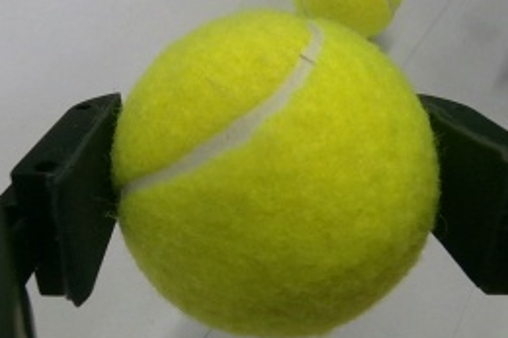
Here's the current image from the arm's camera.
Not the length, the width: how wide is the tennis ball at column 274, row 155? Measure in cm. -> In reality, the tennis ball at column 274, row 155 is 7 cm wide.
